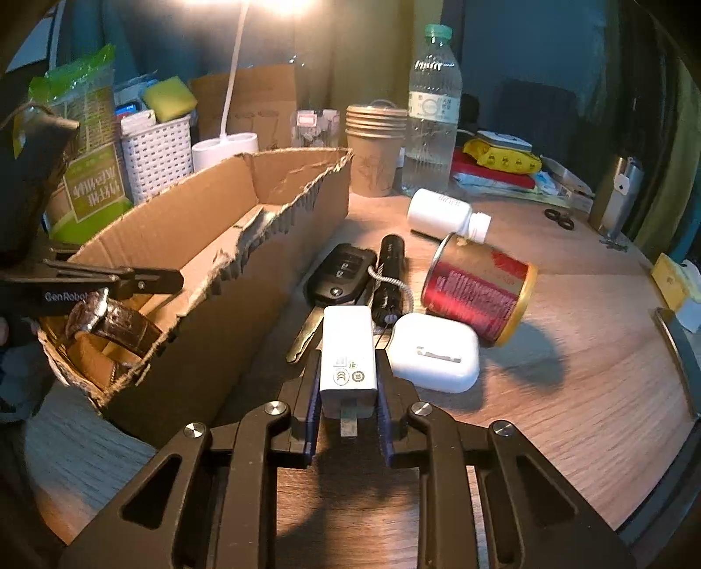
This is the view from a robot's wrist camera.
Which is more close to camera, the spot at (294, 204) or the spot at (401, 258)? Format: JSON
Answer: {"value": "spot at (294, 204)"}
What's nearer the camera in this picture, the spot at (444, 367) or the spot at (458, 90)? Format: JSON
Answer: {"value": "spot at (444, 367)"}
Now find how far the spot at (444, 367) is from the spot at (458, 90). (in cm) Roughly is fine. Format: JSON
Answer: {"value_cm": 29}
how far is the spot at (352, 109) from the spot at (458, 85) in real life
(in cm) Roughly is fine. Format: JSON
Answer: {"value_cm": 13}
Estimate how far from the lens the spot at (351, 109) is. (in cm) Roughly is fine. Format: JSON
Answer: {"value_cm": 26}
Calculate the distance from the spot at (351, 109) to the spot at (294, 204). (in cm) Roughly is fine. Format: JSON
Answer: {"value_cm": 20}
Distance of the spot at (352, 109) from the lens? (in cm) Roughly is fine. Format: JSON
Answer: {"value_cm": 26}
